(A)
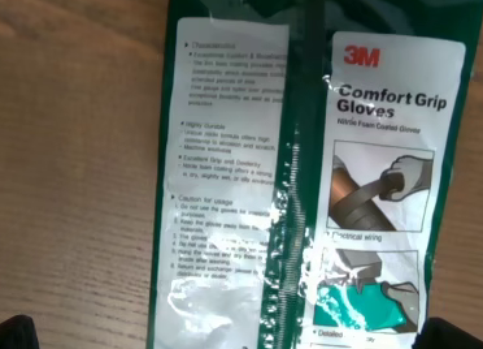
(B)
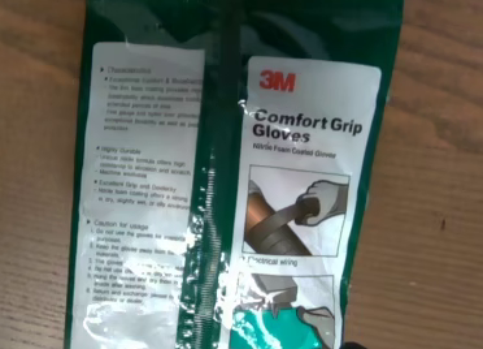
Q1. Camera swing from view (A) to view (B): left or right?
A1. right

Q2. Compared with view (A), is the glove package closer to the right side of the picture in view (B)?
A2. no

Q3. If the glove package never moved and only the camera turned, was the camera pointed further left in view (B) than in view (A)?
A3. no

